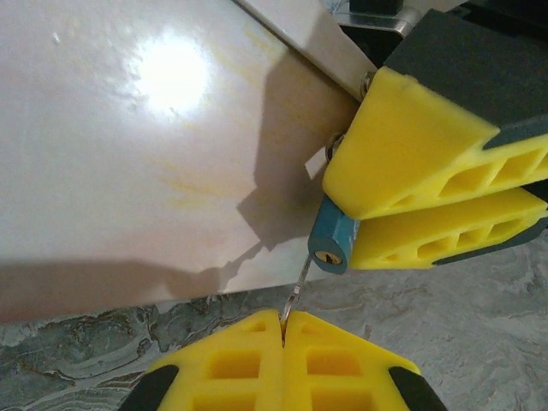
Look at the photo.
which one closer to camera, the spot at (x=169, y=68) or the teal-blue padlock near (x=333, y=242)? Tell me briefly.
The spot at (x=169, y=68) is nearer.
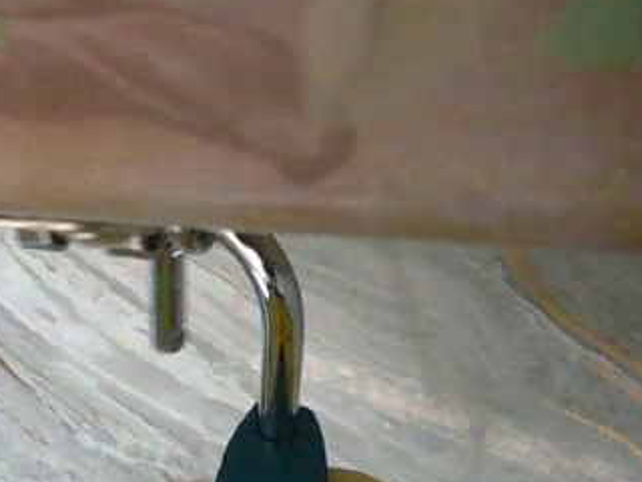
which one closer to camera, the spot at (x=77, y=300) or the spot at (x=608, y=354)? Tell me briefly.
The spot at (x=608, y=354) is nearer.
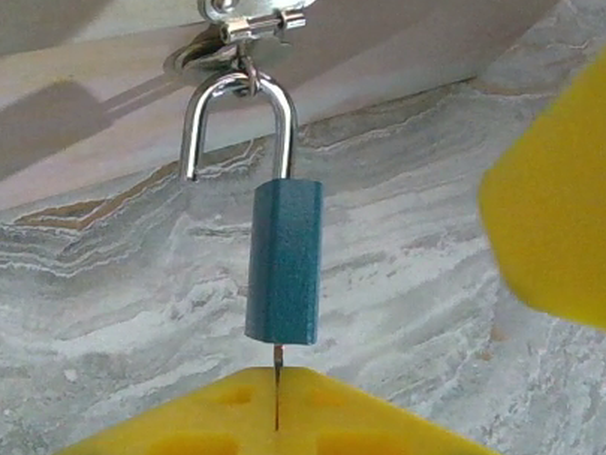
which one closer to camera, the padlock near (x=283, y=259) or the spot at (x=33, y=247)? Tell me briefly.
The padlock near (x=283, y=259) is nearer.
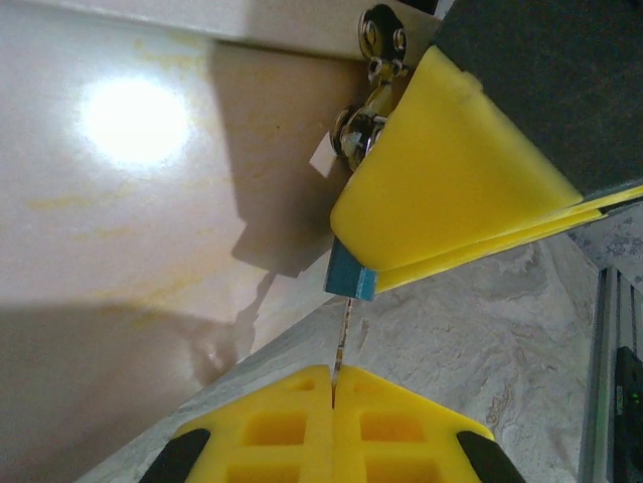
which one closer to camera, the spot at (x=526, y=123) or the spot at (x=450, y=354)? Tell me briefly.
The spot at (x=526, y=123) is nearer.
